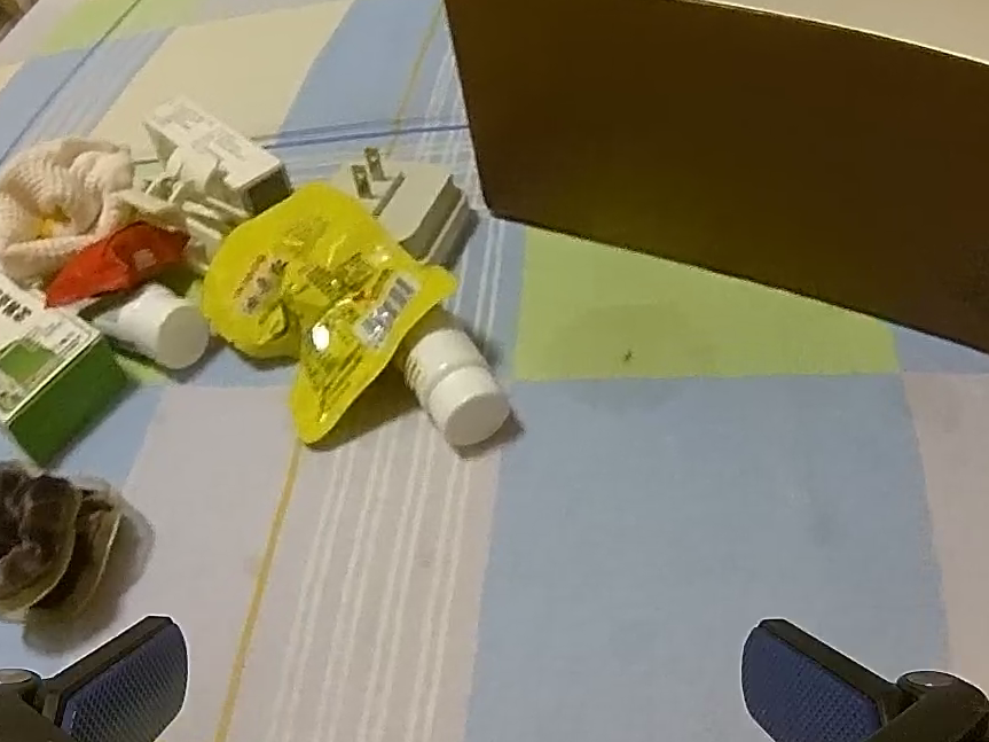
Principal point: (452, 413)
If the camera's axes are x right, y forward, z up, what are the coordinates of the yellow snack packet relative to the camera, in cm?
(-5.9, 32.3, 5.3)
